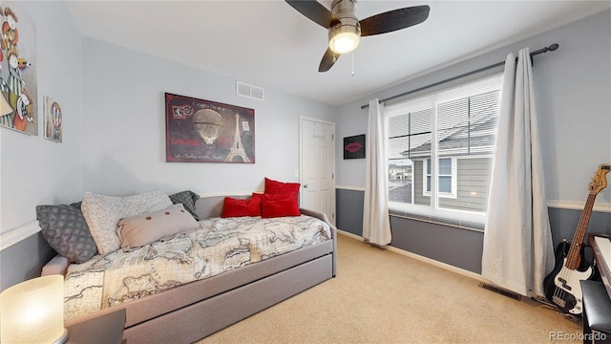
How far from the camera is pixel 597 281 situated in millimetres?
1517

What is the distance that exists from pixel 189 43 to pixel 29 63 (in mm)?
1207

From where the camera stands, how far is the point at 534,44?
6.61 ft

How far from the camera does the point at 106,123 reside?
213 cm

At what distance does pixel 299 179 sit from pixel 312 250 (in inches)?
62.2

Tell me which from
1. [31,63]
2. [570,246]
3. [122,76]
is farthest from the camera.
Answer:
[122,76]

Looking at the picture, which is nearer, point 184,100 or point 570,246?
point 570,246

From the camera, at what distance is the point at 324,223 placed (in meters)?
2.44

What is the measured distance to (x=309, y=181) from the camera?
12.4 ft

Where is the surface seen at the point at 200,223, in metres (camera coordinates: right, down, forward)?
(-1.17, 0.57, 2.32)

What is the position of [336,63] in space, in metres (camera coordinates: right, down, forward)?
(0.37, -1.30, 2.51)

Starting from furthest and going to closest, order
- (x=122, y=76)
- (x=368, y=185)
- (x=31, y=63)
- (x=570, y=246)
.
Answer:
(x=368, y=185) > (x=122, y=76) > (x=570, y=246) > (x=31, y=63)

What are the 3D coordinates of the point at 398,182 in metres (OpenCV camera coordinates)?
(1.45, 0.16, 3.24)

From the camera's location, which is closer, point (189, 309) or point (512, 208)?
point (189, 309)

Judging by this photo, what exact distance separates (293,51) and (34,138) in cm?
211

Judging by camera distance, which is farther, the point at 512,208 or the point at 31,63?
the point at 512,208

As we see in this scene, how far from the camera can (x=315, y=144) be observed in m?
3.86

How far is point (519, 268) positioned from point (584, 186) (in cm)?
88

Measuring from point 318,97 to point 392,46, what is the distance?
1699 millimetres

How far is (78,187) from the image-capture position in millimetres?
1950

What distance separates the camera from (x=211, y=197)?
2.73m

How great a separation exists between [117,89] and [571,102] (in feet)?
14.2

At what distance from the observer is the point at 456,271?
251 cm
